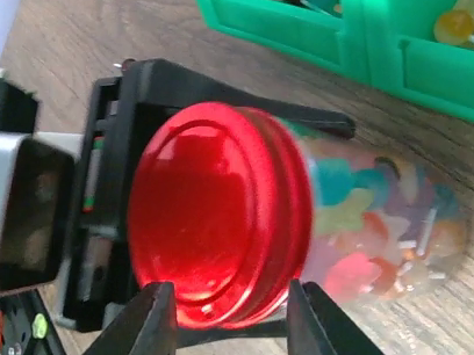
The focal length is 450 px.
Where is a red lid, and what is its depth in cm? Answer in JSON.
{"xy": [221, 208], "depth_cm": 12.0}
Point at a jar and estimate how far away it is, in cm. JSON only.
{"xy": [250, 202], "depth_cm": 11.2}
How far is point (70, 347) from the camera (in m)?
0.39
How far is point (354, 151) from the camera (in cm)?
14.8
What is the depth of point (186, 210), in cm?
13.0
